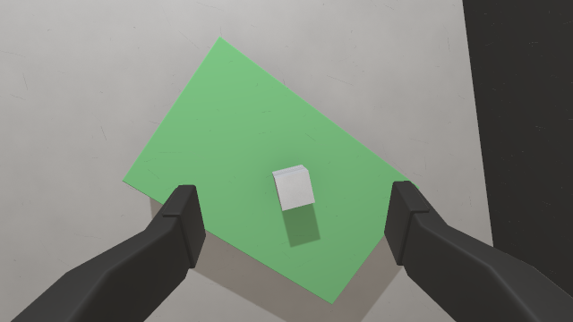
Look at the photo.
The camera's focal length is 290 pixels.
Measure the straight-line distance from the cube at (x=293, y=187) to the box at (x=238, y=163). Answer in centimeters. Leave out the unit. 5.2
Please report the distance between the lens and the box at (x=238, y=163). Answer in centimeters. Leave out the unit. 24.7
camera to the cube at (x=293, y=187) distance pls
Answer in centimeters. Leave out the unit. 23.0
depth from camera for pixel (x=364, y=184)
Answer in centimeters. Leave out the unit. 26.6
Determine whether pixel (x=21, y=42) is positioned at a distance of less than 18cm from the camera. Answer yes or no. no
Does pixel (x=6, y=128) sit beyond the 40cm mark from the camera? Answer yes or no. no
